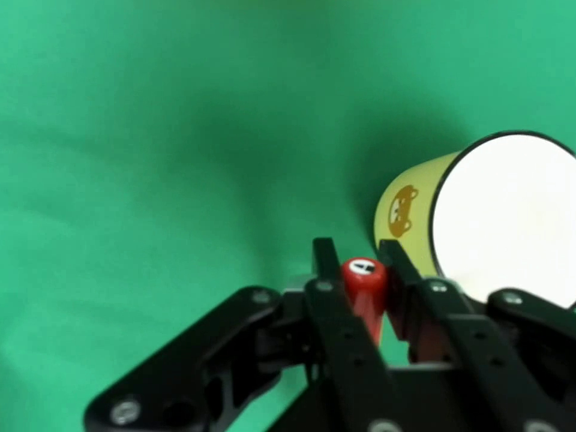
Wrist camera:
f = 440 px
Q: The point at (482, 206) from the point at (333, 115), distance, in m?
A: 0.112 m
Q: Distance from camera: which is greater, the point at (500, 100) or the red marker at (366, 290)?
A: the point at (500, 100)
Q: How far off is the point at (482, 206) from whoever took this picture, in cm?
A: 21.3 cm
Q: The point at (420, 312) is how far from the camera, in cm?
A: 12.4 cm
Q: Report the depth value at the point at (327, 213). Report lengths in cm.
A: 28.1 cm
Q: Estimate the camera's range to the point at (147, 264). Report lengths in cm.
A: 25.9 cm
